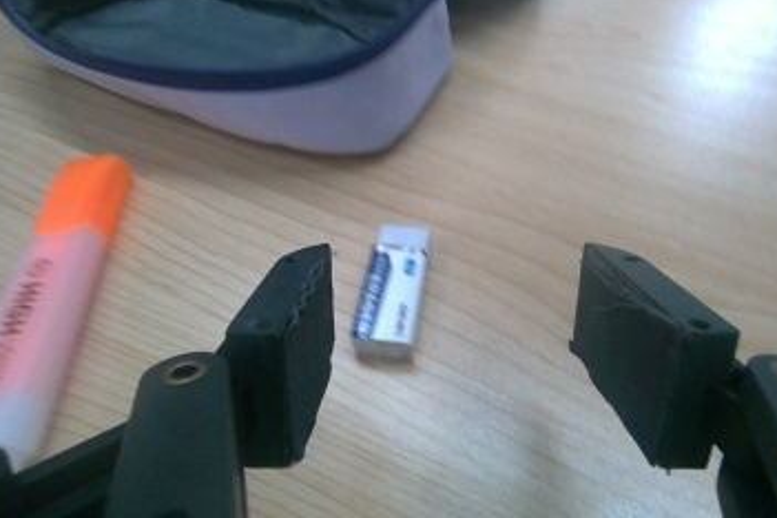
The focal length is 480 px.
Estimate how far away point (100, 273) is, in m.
0.169
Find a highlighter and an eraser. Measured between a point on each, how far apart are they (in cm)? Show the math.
Highlighter: at (47, 286), depth ≈ 15.0 cm
Eraser: at (392, 288), depth ≈ 14.5 cm
Difference in the image plane ≈ 10.9 cm
Depth difference = 15.0 − 14.5 = 0.5 cm
Straight-line distance = √(difference in the image plane² + depth difference²) = √(10.9² + 0.5²) = 10.9 cm
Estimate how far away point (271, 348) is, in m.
0.068
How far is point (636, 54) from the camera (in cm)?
23.7
